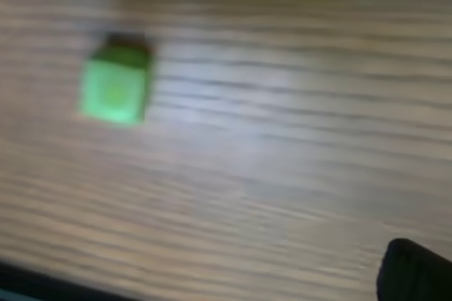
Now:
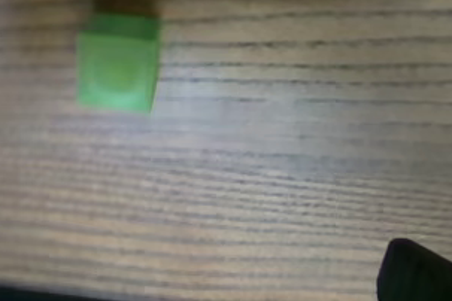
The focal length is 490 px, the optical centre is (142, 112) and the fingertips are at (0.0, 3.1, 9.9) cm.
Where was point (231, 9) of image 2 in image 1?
[209, 54]
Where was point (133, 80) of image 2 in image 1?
[126, 100]
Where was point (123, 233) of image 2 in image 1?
[107, 229]
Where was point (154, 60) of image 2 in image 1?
[144, 87]
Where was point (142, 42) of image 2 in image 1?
[135, 71]
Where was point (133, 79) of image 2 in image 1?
[126, 100]
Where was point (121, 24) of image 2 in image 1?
[120, 55]
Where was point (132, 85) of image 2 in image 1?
[125, 105]
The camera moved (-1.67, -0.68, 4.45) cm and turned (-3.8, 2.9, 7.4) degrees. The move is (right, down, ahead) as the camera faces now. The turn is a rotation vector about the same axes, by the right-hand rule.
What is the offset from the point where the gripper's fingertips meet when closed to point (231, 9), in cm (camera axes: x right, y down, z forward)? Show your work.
Same point in image 1: (209, 54)
Lens distortion: small
With the camera's turn undone = (209, 54) rotated by (3.8, -2.9, -7.4) degrees = (174, 15)
Disparity in x = 174 − 231 = -57 px
Pixels from centre = 174 − 142 = 32 px
Depth = (focal length × move right − pixels from centre × move ahead) ÷ disparity = (490 × (-1.67) − 32 × 4.45) ÷ (-57) = (-818.3 − 142.4) ÷ (-57) = -960.7 ÷ (-57) = 16.9 cm
Right of the camera = (x − centre x) × depth ÷ focal length = (231 − 142) × 16.9 ÷ 490 = 3.1 cm
Down from the camera = (y − centre y) × depth ÷ focal length = (9 − 112) × 16.9 ÷ 490 = -3.6 cm
Offset = (right, down, depth) − fingertips = (3.1, -3.6, 16.9) − (0.0, 3.1, 9.9) = (3.1, -6.7, 7.0) cm
Between the fingers? no
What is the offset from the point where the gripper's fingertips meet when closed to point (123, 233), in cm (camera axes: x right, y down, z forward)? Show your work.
Same point in image 1: (107, 229)
Lens distortion: small
With the camera's turn undone = (107, 229) rotated by (3.8, -2.9, -7.4) degrees = (96, 201)
Disparity in y = 201 − 233 = -32 px
Pixels from centre = 201 − 112 = 89 px
Depth = (focal length × move down − pixels from centre × move ahead) ÷ disparity = (490 × (-0.68) − 89 × 4.45) ÷ (-32) = (-333.2 − 396.05) ÷ (-32) = -729.25 ÷ (-32) = 22.8 cm
Right of the camera = (x − centre x) × depth ÷ focal length = (123 − 142) × 22.8 ÷ 490 = -0.9 cm
Down from the camera = (y − centre y) × depth ÷ focal length = (233 − 112) × 22.8 ÷ 490 = 5.6 cm
Offset = (right, down, depth) − fingertips = (-0.9, 5.6, 22.8) − (0.0, 3.1, 9.9) = (-0.9, 2.5, 12.9) cm
Between the fingers? no
